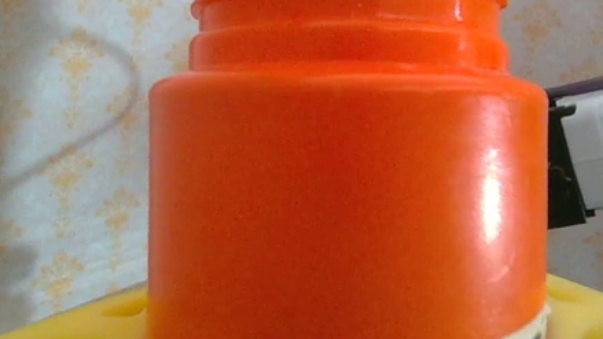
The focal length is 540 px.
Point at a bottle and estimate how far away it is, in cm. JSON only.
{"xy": [349, 140], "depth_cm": 5.0}
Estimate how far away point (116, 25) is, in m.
0.59
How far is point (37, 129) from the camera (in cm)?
54.1
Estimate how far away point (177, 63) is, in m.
0.67
